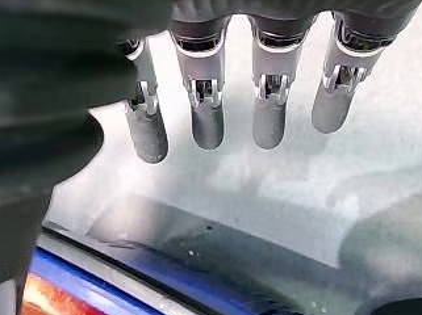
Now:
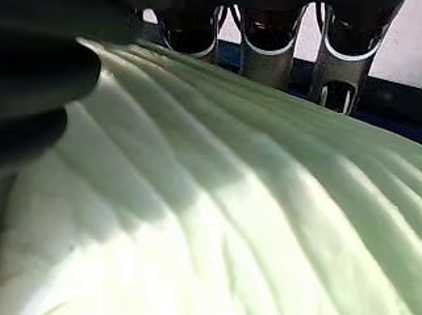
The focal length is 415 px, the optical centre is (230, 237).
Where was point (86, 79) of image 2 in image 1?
on the gripper
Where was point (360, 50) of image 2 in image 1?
on the gripper
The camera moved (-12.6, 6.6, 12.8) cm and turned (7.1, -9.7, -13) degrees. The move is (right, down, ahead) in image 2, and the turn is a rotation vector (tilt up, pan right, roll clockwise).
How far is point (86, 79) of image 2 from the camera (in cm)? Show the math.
Match in image 1: it moves with the camera, so can't triangulate
Depth by eye ≈ 7.2 cm
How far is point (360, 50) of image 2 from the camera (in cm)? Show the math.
Match in image 1: it moves with the camera, so can't triangulate
Depth by eye ≈ 12.6 cm
